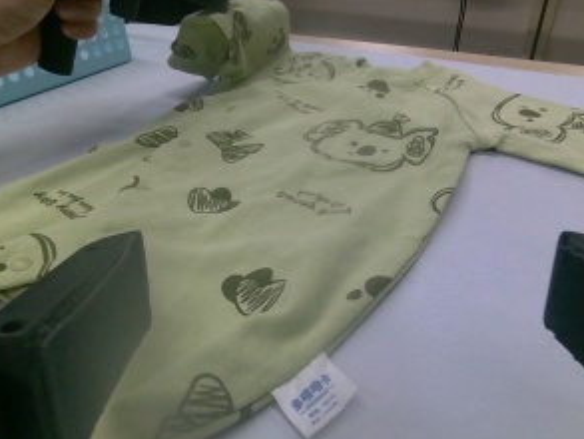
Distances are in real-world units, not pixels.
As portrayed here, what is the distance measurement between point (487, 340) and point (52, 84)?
0.459 metres

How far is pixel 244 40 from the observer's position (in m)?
0.374

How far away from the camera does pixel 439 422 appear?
0.471 ft

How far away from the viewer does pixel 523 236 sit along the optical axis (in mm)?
213

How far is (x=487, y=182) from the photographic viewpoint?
254 mm

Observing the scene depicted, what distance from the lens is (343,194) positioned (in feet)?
0.825

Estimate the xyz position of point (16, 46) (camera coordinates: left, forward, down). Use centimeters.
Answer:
(19.2, 30.6, -12.1)

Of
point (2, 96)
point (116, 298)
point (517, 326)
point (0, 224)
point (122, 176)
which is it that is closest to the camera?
point (116, 298)

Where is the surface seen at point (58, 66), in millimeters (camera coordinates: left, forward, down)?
(175, 329, -115)

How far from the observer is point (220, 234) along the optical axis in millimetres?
228

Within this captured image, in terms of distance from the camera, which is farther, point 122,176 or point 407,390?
point 122,176

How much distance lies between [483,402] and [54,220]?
230 mm

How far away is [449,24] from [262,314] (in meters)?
1.468

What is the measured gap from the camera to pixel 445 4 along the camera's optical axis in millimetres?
1349

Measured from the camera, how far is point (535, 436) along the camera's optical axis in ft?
0.449

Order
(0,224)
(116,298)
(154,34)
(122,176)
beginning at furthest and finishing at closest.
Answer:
(154,34) > (122,176) > (0,224) > (116,298)

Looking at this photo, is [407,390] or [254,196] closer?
[407,390]

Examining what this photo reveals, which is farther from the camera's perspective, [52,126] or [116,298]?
[52,126]

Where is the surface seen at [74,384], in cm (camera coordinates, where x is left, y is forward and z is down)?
(3.2, 6.4, 2.4)

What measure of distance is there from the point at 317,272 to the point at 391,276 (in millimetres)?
33

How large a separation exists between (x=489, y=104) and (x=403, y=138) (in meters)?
0.091

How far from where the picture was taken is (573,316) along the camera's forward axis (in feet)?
0.275

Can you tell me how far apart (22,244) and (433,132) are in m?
0.251
